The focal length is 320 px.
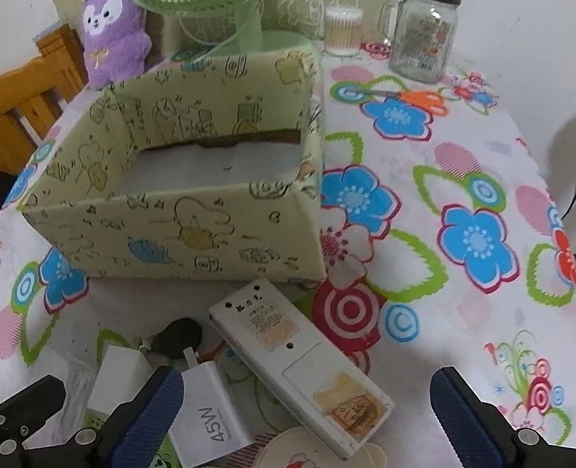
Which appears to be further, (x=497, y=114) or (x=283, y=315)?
(x=497, y=114)

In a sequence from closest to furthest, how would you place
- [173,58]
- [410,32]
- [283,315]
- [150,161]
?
[283,315] < [150,161] < [410,32] < [173,58]

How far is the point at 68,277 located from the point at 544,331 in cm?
41.7

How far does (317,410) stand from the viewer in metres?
0.147

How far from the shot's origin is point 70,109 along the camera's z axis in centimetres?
43.2

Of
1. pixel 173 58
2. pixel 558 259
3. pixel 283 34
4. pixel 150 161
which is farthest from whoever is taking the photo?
pixel 173 58

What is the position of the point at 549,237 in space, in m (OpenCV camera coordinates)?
(0.252, -0.008, 0.229)

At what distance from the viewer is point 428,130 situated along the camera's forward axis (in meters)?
0.310

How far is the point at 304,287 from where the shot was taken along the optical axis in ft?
0.720

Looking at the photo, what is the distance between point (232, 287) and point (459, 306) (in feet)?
0.548

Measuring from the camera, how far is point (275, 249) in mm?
175

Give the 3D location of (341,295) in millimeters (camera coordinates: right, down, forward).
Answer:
(37, 43, 213)

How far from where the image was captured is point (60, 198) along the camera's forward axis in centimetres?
19.0

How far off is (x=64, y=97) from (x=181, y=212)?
62.6 cm

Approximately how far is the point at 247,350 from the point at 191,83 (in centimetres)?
21.7

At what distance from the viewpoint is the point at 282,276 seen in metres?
0.203

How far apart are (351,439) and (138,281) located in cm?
19.3

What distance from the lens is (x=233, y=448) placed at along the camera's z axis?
0.140 meters

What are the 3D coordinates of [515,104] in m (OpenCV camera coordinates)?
(0.455, -0.291, 0.486)

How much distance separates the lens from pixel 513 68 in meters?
0.424

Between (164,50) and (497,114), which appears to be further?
(164,50)

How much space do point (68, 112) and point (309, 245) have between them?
1.722 feet

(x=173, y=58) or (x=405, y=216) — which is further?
(x=173, y=58)
